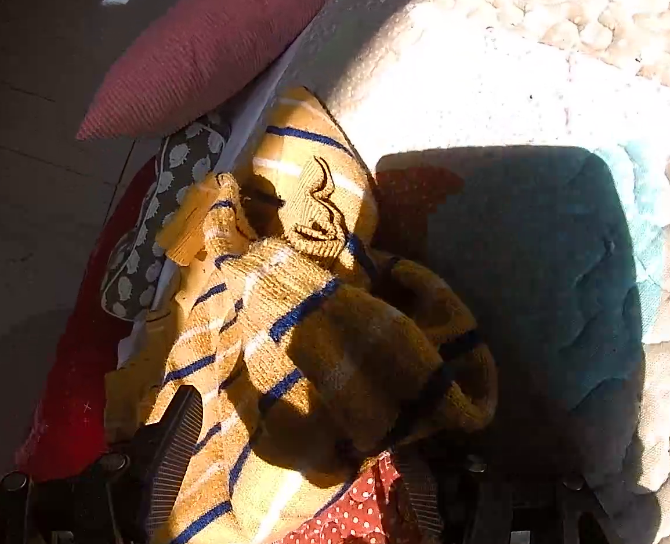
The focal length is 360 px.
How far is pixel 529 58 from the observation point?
111mm

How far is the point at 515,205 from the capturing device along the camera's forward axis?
0.108 meters

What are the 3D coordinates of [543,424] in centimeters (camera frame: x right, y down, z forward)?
(5.7, 3.9, 7.8)

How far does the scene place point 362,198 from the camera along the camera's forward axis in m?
0.145

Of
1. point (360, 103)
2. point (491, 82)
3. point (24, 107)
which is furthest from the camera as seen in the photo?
point (24, 107)

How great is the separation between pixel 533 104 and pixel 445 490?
12.7cm

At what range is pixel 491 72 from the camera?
0.126 meters

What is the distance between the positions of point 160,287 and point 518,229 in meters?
0.584

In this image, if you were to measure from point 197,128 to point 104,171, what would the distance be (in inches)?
73.15

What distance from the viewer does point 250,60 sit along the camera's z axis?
0.409 m

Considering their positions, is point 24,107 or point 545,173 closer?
point 545,173

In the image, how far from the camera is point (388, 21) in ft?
0.676

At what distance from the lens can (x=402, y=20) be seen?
19.2cm

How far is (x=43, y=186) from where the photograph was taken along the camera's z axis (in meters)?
1.727

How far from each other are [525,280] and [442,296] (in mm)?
27

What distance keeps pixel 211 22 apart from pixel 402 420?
0.457m

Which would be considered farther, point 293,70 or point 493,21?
point 293,70

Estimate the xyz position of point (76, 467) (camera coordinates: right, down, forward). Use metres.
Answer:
(-0.572, 0.437, 0.559)

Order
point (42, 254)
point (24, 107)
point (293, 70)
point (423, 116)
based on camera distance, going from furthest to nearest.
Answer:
point (42, 254) → point (24, 107) → point (293, 70) → point (423, 116)

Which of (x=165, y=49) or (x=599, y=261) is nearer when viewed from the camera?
(x=599, y=261)

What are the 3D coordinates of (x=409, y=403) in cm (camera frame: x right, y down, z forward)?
(1.8, 3.1, 8.1)

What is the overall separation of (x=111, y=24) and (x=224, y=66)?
1716 mm

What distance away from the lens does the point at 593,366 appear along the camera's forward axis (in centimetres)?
7.3
